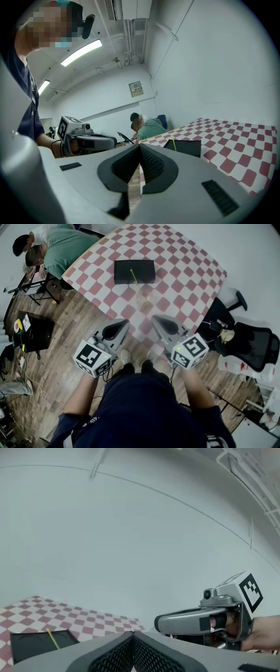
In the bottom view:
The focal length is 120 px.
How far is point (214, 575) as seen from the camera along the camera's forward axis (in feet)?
4.505

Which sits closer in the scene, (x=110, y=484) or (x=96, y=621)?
(x=96, y=621)

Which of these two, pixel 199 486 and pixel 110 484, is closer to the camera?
pixel 110 484

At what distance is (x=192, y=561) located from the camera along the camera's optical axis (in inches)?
51.03

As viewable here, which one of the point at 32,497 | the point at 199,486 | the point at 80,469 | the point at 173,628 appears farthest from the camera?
the point at 199,486

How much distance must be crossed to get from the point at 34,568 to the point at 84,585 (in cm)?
52.2

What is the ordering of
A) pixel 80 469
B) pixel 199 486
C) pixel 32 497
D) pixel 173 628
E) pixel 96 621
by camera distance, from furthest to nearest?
pixel 199 486 → pixel 80 469 → pixel 32 497 → pixel 96 621 → pixel 173 628

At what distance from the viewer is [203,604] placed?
0.211 metres

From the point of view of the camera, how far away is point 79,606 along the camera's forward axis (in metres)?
0.944

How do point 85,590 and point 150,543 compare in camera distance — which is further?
point 150,543

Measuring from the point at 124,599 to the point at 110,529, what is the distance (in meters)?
0.674

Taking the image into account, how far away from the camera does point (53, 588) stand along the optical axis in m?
0.901

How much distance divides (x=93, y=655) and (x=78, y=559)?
106.5 cm

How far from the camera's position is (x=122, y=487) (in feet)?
3.819

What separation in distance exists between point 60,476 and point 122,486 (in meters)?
0.702

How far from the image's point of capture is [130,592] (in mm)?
1083

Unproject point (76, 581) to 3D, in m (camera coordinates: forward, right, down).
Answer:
(0.965, -0.563, 0.188)

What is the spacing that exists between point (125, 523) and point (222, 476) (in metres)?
2.006

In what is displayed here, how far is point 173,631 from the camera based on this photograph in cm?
14.3

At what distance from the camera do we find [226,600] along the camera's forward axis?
0.157m

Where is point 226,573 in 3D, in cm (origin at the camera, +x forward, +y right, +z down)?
(144.0, 117.5, 15.6)

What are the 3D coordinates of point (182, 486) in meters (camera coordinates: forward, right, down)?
(1.375, 0.544, -0.932)

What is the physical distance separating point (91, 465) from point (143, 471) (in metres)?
0.587
